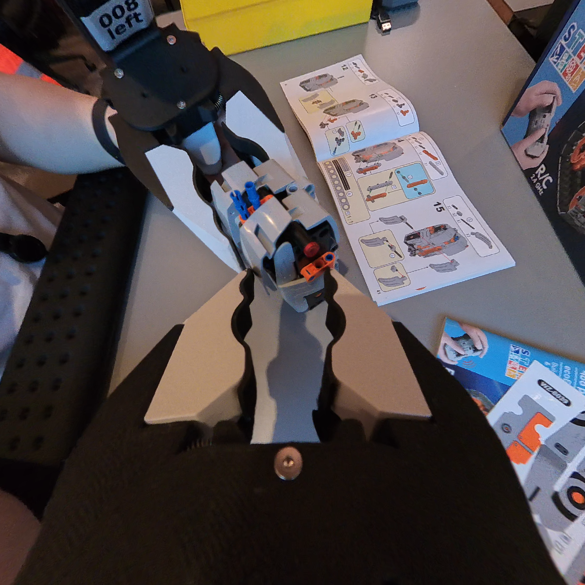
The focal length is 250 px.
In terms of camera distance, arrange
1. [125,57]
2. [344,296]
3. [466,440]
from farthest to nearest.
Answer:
[125,57] > [344,296] > [466,440]

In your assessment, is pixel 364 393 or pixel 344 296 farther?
pixel 344 296

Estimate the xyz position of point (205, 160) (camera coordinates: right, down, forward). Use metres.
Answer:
(-0.069, -0.105, 0.196)

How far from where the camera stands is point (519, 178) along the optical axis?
24.5 cm

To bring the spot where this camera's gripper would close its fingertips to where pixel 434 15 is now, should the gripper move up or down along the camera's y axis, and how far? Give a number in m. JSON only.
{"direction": "up", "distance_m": 0.407}

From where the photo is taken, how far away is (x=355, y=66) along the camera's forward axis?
1.144ft

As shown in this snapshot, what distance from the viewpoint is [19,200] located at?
29.0cm

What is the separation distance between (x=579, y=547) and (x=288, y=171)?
0.943ft

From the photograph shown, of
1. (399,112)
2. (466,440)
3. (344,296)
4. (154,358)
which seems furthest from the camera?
(399,112)

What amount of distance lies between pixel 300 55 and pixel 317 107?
0.150 meters

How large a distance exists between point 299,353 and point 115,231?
0.792 ft

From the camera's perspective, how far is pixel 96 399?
214 mm

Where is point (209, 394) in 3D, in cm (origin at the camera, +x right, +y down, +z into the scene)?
(-2.3, 2.8, 6.8)

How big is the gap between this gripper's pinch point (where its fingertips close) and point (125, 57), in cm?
17.4

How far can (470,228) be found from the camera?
0.758 ft

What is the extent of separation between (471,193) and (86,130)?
0.391 meters

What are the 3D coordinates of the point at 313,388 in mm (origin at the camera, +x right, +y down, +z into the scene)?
(17, 78, 200)

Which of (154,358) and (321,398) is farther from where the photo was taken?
(321,398)

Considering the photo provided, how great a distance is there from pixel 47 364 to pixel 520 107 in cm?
50.7

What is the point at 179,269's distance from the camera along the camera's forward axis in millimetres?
264

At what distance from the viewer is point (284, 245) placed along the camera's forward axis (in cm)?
12.3

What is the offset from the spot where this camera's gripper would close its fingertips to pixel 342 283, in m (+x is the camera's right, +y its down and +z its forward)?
(0.025, 0.009, -0.036)

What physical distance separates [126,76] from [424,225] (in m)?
0.260

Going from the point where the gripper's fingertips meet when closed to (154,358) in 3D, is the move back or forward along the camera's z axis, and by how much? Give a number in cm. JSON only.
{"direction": "back", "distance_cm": 7.4}

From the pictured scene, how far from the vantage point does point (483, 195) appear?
244 mm

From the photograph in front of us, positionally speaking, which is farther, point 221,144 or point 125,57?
point 221,144

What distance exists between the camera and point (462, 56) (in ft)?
1.073
